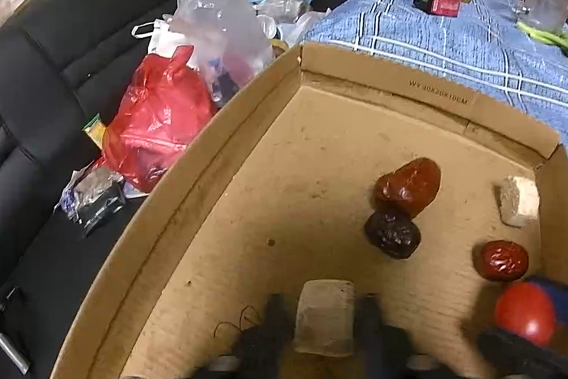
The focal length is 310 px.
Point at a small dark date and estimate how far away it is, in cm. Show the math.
Pixel: (391, 230)
Edges: (371, 215), (415, 249)
Size in pixels = √((415 − 371)² + (249 − 215)²) = 56 px
Actual size ≈ 2.6 cm
Depth = focal length × actual size / size in pixels = 310 × 2.6 / 56 = 14.4 cm
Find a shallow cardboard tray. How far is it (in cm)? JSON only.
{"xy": [263, 207], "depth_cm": 16.1}
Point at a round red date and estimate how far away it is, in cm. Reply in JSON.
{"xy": [501, 260], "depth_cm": 13.9}
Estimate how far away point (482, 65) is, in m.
0.26
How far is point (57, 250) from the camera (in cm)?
51.6
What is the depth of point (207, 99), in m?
0.55
